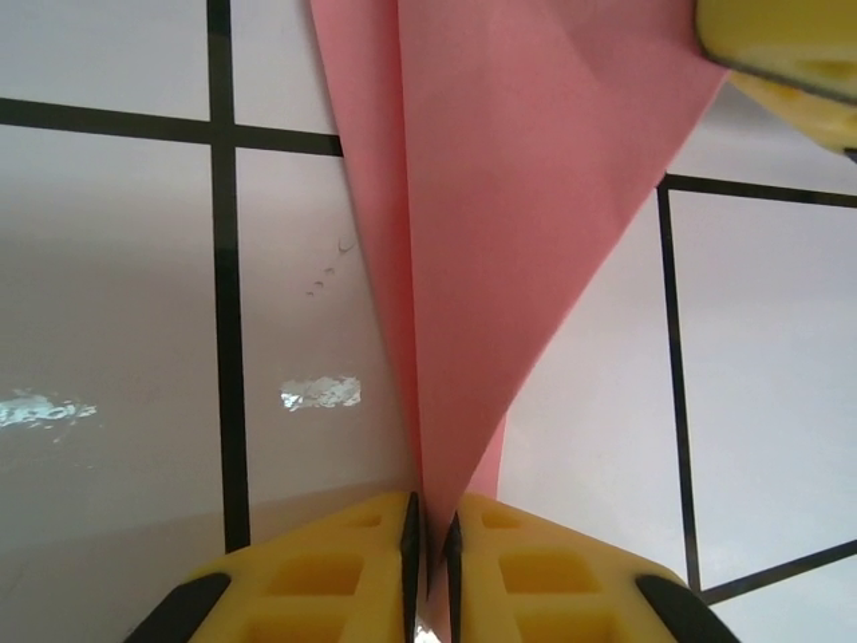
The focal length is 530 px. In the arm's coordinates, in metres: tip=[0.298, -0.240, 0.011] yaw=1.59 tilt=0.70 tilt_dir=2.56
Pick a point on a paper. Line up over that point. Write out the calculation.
Paper: at (510, 127)
Going straight down, the gripper lands at: (434, 517)
Error right in the picture ≈ 0.002 m
Error up in the picture ≈ 0.063 m
Picture right, in the arm's axes = (cos(yaw), sin(yaw)) = (cos(1.59), sin(1.59)) = (-0.019, 1.000)
Picture up, in the arm's axes = (-sin(yaw), cos(yaw)) = (-1.000, -0.019)
Move = error right × picture right + error up × picture up = 0.002 × (-0.019, 1.000) + 0.063 × (-1.000, -0.019) = (-0.063, 0.001) m
Target = tip + move = (0.298, -0.240) + (-0.063, 0.001) = (0.235, -0.239) m
Length of the move = √((-0.063)² + 0.001²) = 0.063 m
Lined up already (within 0.02 m)? 0.063 ≥ 0.02, so no
